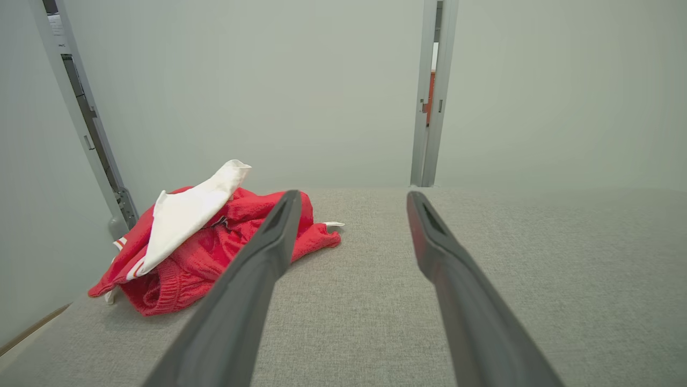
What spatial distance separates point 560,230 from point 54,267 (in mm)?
970

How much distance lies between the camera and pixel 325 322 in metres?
0.25

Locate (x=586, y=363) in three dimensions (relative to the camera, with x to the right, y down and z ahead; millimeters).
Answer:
(204, 151, 206)

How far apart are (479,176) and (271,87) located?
2.246 feet

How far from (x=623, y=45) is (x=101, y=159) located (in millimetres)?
1601

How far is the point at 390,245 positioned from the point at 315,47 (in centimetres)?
58.2

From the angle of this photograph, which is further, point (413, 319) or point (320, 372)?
point (413, 319)

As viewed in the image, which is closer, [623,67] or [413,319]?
[413,319]

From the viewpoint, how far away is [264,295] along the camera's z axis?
0.235ft

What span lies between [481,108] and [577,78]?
266 millimetres

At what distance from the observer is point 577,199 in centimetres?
46.2

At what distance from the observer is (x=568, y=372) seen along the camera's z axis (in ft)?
0.66

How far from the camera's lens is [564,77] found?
69.3 cm

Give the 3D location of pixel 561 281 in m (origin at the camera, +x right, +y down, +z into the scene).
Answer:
(0.240, 0.107, 0.280)

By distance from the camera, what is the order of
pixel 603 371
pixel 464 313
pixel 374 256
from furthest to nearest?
pixel 374 256 > pixel 603 371 > pixel 464 313

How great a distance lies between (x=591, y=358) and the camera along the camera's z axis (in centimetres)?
21.0

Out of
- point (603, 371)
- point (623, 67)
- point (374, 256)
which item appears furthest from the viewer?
point (623, 67)

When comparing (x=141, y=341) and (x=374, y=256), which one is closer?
(x=141, y=341)

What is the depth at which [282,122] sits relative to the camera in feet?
2.56

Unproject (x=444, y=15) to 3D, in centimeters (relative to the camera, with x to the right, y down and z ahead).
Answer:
(25.5, -42.9, 65.4)

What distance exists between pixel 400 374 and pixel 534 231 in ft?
0.93

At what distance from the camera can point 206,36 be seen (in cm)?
69.4

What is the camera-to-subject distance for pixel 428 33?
2.191ft
